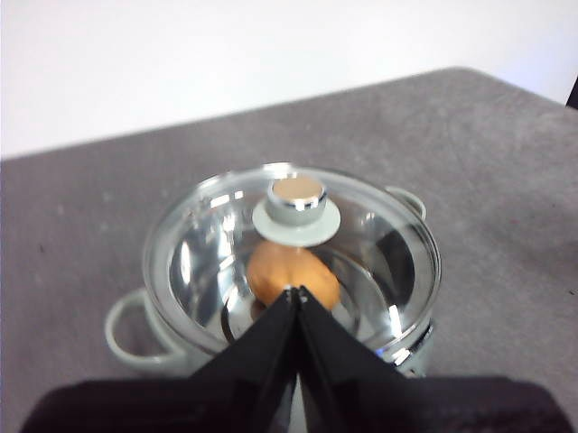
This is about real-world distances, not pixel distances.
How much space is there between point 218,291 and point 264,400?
1.154ft

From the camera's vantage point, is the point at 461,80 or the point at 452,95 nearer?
the point at 452,95

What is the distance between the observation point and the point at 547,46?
1.309 metres

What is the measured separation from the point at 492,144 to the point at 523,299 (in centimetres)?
38.7

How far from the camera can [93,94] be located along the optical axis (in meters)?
0.709

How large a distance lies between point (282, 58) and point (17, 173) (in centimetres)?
52.9

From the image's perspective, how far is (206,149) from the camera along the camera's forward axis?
0.733m

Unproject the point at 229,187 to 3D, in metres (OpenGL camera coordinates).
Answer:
(-0.067, 0.030, -0.412)

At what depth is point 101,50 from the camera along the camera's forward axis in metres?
0.677

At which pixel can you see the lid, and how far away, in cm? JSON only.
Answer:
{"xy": [291, 262], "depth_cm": 37.5}

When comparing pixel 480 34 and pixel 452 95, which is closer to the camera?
pixel 452 95

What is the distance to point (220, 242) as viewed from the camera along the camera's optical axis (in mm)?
411

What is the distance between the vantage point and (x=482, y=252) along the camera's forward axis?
537 millimetres

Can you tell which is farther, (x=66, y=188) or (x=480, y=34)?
(x=480, y=34)

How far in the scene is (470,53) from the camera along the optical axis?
1141 mm

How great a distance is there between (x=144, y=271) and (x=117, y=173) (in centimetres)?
40.9

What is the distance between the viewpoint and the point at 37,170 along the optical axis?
26.29 inches

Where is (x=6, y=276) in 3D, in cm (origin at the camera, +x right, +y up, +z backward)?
(-34.3, -7.1, -48.8)
